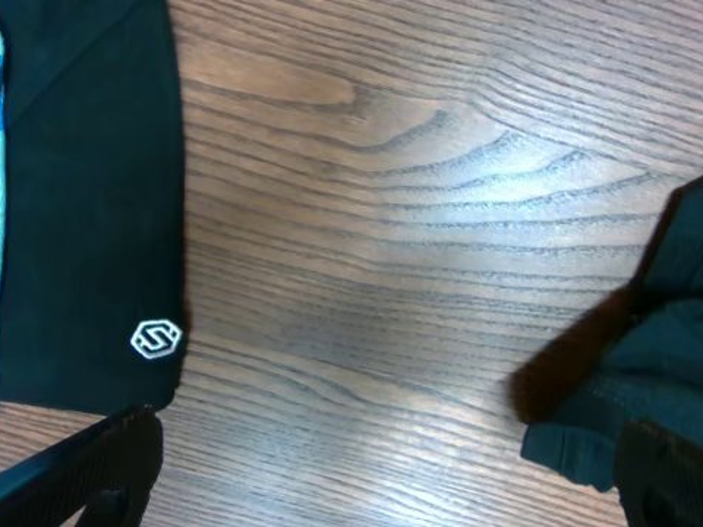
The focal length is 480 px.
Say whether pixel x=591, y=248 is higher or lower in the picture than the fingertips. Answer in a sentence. In the picture, pixel x=591, y=248 appears higher than the fingertips.
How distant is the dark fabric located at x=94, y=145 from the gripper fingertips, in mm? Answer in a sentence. From the end effector fingertips to the dark fabric located at x=94, y=145 it is 182 millimetres.
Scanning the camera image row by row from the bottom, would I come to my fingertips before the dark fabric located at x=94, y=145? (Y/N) Y.
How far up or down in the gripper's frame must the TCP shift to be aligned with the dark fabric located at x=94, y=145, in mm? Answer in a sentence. The up/down offset of the dark fabric located at x=94, y=145 from the tool axis, in the gripper's own frame, is 30 millimetres up.
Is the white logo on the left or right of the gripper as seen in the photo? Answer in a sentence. To grasp the white logo, the jaws have to slide left.
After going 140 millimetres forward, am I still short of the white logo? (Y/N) N
